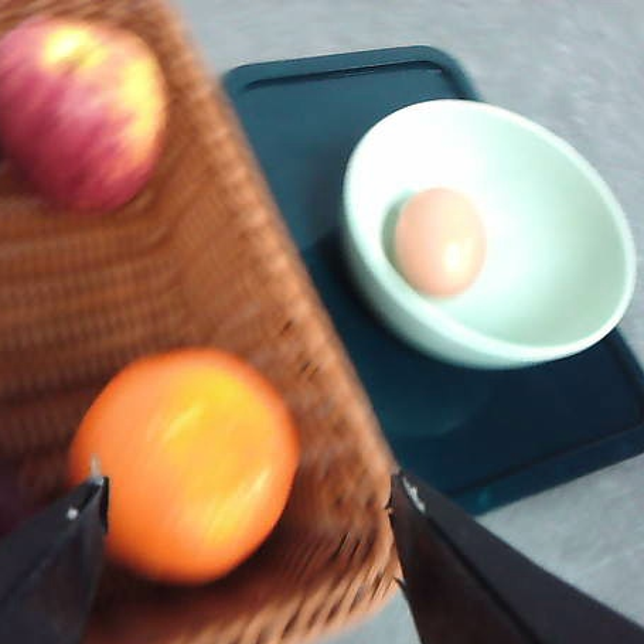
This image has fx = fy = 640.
Input: If the orange located at (188, 430) is going to bump into the red apple located at (75, 88) by moving sideways, it has to move which way in the picture, left or right?
Output: left
Input: If the orange located at (188, 430) were pushed to the right in the image, would it end up nearer the photo's centre?
Output: yes
Input: If arms enter from the left and right edges of the photo and the nearer arm always does the grasp, should the left arm take the red apple located at (75, 88)?
Output: yes
